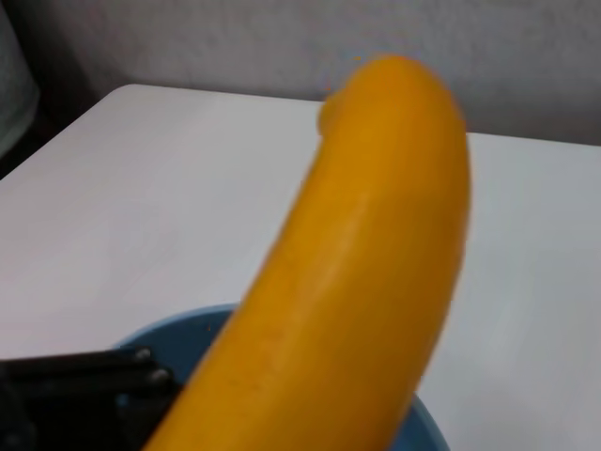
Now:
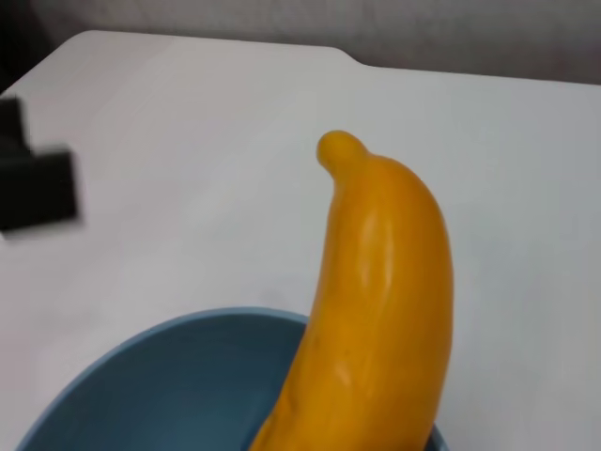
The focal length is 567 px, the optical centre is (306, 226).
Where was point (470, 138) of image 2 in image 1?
[513, 202]
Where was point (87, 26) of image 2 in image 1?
[130, 80]
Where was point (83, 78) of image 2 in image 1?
[126, 130]
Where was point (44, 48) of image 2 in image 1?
[87, 98]
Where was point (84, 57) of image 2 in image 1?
[128, 110]
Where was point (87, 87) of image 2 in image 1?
[131, 140]
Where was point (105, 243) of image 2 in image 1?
[149, 298]
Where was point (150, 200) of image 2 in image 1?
[193, 255]
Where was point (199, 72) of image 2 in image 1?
[240, 128]
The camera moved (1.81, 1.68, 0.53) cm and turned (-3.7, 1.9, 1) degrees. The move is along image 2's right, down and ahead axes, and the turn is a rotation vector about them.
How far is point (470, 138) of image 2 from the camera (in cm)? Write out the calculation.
Match in image 1: (513, 202)
Lens distortion: small
Corrected for the turn = (513, 202) rotated by (3.7, -1.9, -1) degrees = (492, 162)
Shift in y = 162 - 138 = 24 px
Pixels from centre = 162 - 226 = -64 px
Depth = (focal length * move down - pixels from centre * move ahead) / shift = (567 * 1.68 - (-64) * 0.53) / 24 = (952.56 - (-33.92)) / 24 = 986.48 / 24 = 41.1 cm
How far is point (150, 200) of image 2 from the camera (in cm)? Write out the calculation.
Match in image 1: (193, 255)
Lens distortion: small
Corrected for the turn = (193, 255) rotated by (3.7, -1.9, -1) degrees = (174, 221)
Shift in x = 174 - 150 = 24 px
Pixels from centre = 174 - 306 = -132 px
Depth = (focal length * move right - pixels from centre * move ahead) / shift = (567 * 1.81 - (-132) * 0.53) / 24 = (1026.27 - (-69.96)) / 24 = 1096.23 / 24 = 45.7 cm
